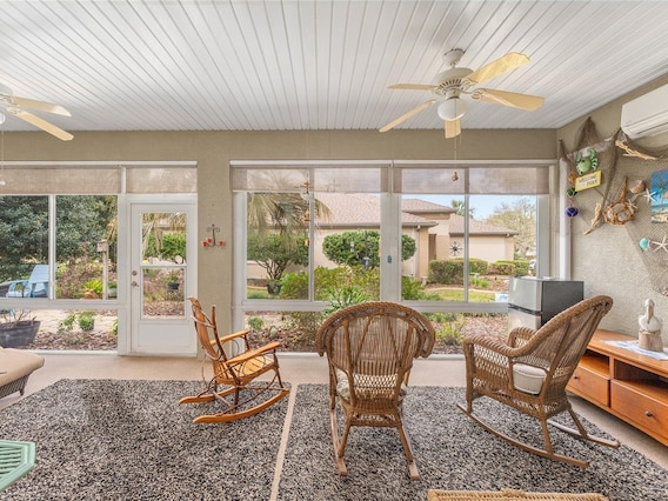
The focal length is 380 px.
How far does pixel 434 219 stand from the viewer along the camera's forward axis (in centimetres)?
434

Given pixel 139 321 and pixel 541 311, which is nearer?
pixel 541 311

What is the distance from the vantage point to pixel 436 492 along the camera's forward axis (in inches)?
83.1

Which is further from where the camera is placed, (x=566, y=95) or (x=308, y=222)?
(x=308, y=222)

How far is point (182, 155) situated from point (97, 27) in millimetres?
1895

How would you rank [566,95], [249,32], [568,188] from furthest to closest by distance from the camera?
1. [568,188]
2. [566,95]
3. [249,32]

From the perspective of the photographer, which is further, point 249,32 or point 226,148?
point 226,148

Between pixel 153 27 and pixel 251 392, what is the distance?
286cm

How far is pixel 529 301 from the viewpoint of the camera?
3650mm

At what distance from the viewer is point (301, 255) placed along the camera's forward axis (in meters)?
4.32

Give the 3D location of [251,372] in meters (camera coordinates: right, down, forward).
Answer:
(-0.66, 0.96, 2.94)

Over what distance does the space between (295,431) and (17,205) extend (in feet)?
13.7

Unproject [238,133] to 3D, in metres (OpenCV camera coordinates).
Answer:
(-1.09, -1.32, 4.19)

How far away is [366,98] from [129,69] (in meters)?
1.94

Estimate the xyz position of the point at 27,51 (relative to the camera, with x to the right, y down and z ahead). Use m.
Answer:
(-2.16, -1.40, 2.56)

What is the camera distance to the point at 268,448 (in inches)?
98.2

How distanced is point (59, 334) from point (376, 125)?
14.7ft

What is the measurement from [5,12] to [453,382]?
4.38 metres

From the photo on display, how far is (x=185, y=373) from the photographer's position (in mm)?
3771

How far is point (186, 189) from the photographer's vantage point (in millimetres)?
4206

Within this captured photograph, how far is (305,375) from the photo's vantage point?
149 inches

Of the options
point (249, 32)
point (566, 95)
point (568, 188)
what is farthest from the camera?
point (568, 188)

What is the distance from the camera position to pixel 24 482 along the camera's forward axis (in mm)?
2120
